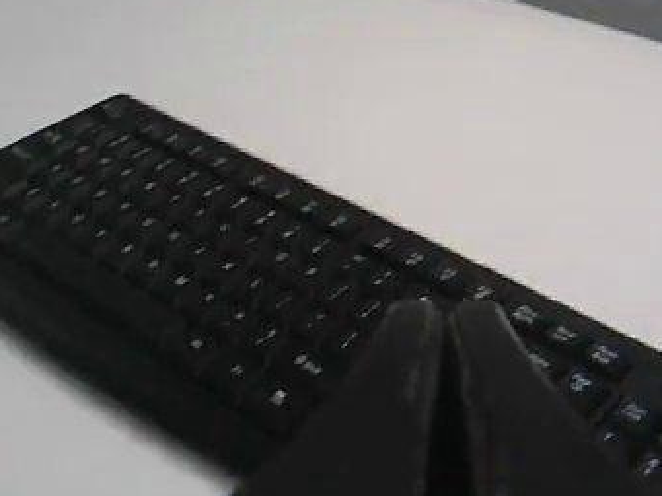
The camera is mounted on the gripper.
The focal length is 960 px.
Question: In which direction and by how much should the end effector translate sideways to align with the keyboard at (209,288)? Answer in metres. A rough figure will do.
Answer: Left: 0.10 m

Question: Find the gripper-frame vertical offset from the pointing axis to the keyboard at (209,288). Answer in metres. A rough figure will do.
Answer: Down: 0.13 m

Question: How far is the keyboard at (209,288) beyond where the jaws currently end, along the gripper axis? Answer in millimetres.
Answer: Roughly 280 mm

